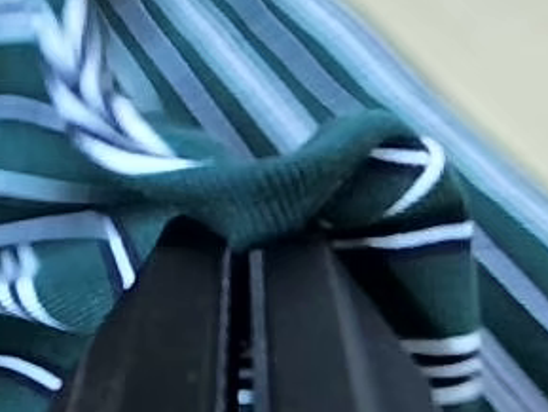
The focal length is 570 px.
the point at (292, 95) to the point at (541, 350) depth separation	1.6 inches.
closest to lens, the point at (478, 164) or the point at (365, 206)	The point at (365, 206).
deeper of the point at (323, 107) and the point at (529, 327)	The point at (323, 107).
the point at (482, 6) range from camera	7.7 inches.
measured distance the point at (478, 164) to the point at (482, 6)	2.6 inches.
